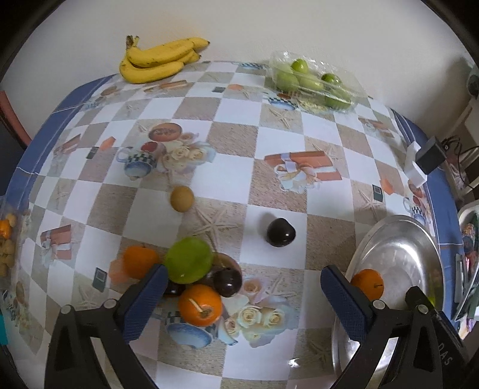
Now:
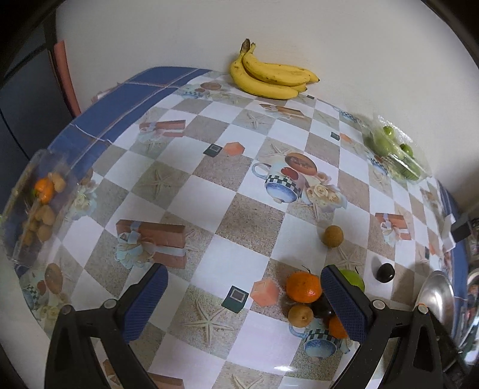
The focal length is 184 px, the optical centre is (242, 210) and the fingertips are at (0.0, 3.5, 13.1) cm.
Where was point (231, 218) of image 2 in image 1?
[96, 208]
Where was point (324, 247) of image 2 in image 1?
[177, 214]
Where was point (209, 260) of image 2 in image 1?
[83, 248]
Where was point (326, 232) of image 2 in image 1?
[172, 196]
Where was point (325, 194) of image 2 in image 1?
[185, 154]
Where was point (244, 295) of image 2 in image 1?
[104, 275]
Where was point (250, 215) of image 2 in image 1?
[108, 200]
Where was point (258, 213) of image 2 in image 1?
[115, 196]
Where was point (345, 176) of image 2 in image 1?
[219, 126]
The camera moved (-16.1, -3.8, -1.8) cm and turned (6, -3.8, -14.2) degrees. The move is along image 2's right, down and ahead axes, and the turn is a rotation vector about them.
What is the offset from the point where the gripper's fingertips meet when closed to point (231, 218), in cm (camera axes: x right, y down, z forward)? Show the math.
Same point in image 1: (96, 208)
Lens distortion: too large to triangulate
Depth ≈ 21.7 cm
Right of the camera = (x - centre x) · depth / focal length = (231 - 242) · 21.7 / 184 = -1.3 cm
Down from the camera = (y - centre y) · depth / focal length = (218 - 210) · 21.7 / 184 = 0.9 cm
From the fingertips = (right, down, depth) - fingertips = (-1.3, 0.9, 21.7) - (0.0, 3.5, 13.1) = (-1.3, -2.6, 8.6) cm
If I closed now, would that point be between the fingertips? no
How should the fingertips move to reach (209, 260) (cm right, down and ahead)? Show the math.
Same point in image 1: (83, 248)
Lens distortion: too large to triangulate
Depth ≈ 19.1 cm
Right of the camera ≈ -3.6 cm
Down from the camera ≈ 5.3 cm
From the fingertips = (right, down, depth) - fingertips = (-3.6, 5.3, 19.1) - (0.0, 3.5, 13.1) = (-3.6, 1.8, 6.0) cm
If I closed now, would that point be between the fingertips? no
